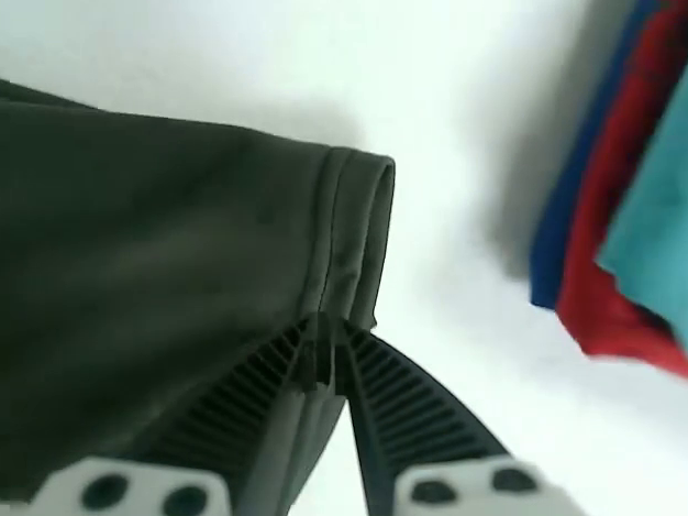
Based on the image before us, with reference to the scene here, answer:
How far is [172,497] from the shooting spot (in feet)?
0.23

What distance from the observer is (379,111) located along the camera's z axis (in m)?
0.17

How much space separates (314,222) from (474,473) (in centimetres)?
10.0

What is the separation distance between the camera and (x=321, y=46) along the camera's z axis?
0.16 m

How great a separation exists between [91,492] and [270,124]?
12.6 centimetres

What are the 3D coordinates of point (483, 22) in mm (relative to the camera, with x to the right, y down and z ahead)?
(45, -76, 161)

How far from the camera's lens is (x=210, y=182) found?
0.16 m

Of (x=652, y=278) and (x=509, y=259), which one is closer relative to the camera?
(x=652, y=278)

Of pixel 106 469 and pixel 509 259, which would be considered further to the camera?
pixel 509 259

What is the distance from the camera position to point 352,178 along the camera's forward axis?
0.509ft

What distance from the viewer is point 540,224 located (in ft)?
0.58

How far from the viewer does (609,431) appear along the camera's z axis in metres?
0.20

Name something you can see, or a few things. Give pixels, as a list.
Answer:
- dark shirt (156,259)

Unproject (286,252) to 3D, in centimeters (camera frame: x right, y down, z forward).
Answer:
(-1.9, -0.2, 16.8)

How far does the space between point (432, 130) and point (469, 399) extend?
0.342ft

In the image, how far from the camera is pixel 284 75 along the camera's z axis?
16.6 cm

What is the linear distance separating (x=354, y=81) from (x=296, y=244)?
58 mm

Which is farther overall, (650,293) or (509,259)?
(509,259)
